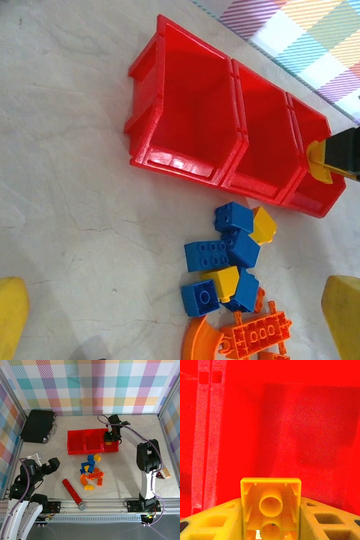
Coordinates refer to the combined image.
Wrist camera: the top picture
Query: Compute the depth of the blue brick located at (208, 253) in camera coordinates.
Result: 33.9 centimetres
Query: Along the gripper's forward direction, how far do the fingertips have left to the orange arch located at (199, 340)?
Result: 13.1 centimetres
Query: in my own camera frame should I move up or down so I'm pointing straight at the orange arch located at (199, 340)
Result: down
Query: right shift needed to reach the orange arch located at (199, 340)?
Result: yes
